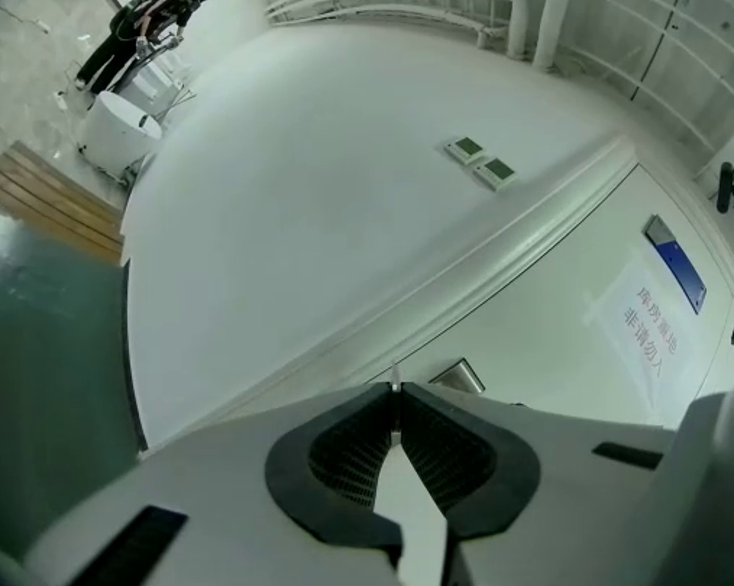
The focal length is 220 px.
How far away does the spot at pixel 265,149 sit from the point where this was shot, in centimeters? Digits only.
73.2

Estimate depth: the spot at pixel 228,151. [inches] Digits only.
33.0

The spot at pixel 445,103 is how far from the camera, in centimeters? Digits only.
55.6

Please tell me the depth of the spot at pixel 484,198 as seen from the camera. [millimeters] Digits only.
432

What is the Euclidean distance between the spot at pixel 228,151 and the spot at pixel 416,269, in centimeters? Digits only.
105.6

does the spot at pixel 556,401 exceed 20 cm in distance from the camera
Yes

